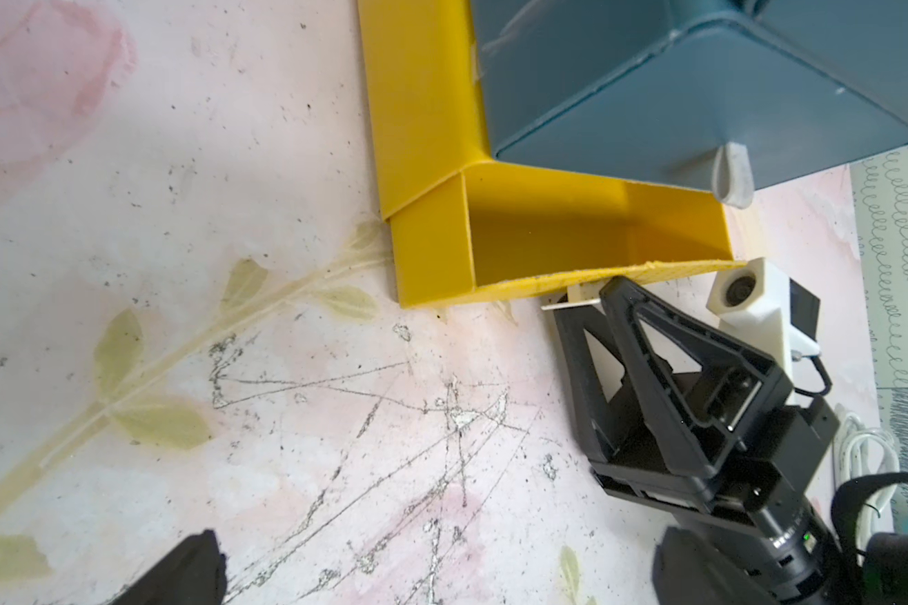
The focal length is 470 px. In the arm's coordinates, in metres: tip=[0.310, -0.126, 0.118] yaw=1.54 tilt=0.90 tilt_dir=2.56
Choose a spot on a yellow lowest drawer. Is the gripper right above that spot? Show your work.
Yellow lowest drawer: at (446, 212)
Going straight down, the gripper lands at: (292, 501)
Offset right in the image ≈ 0.033 m
Offset up in the image ≈ 0.098 m
Image right, in the arm's axes = (cos(yaw), sin(yaw)) = (cos(1.54), sin(1.54)) = (0.031, 1.000)
Image up, in the arm's axes = (-sin(yaw), cos(yaw)) = (-1.000, 0.031)
Move = offset right × image right + offset up × image up = 0.033 × (0.031, 1.000) + 0.098 × (-1.000, 0.031) = (-0.097, 0.036) m
Goal = tip + move = (0.310, -0.126) + (-0.097, 0.036) = (0.213, -0.090) m
Distance to move = √((-0.097)² + 0.036²) = 0.103 m
Lined up (within 0.02 m)? 0.103 ≥ 0.02, so no
